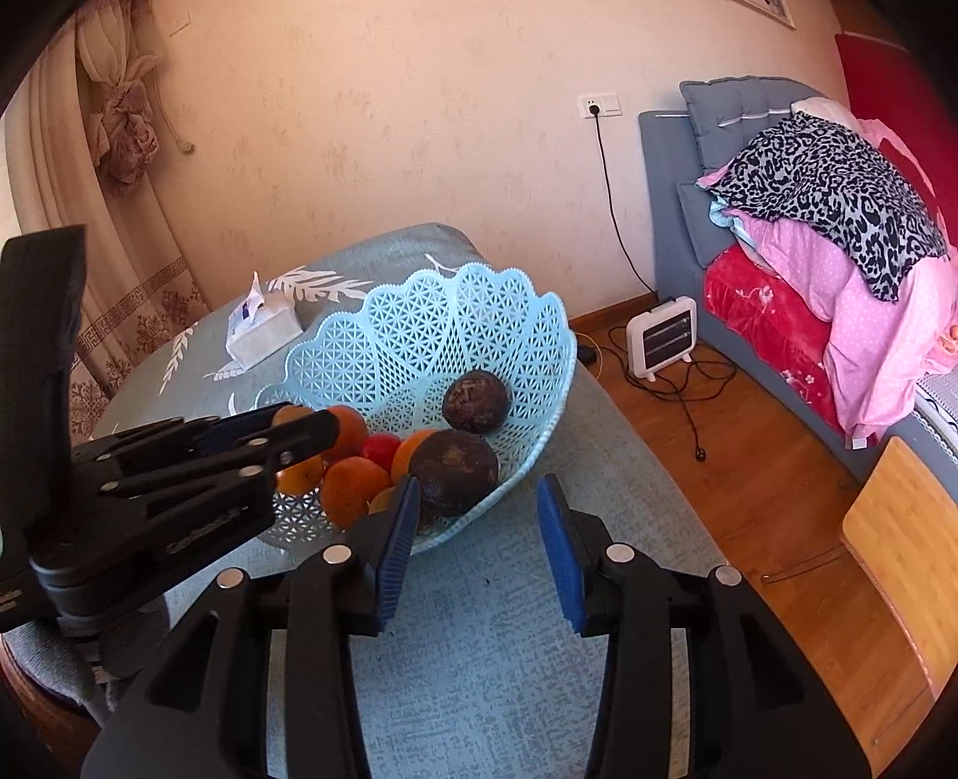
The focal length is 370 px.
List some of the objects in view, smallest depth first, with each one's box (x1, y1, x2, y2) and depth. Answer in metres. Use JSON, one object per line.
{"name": "orange fruit", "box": [271, 405, 313, 427], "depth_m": 0.165}
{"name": "orange fruit", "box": [320, 457, 390, 529], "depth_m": 0.168}
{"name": "orange fruit", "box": [390, 428, 436, 484], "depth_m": 0.180}
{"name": "red fruit", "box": [360, 433, 402, 472], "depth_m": 0.200}
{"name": "light blue plastic basket", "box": [256, 263, 577, 553], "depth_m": 0.280}
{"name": "white tissue pack", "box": [225, 273, 303, 370], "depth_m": 0.373}
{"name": "gray upholstered bed", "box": [639, 111, 958, 500], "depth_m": 1.128}
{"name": "white electric heater", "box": [626, 296, 697, 381], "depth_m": 1.145}

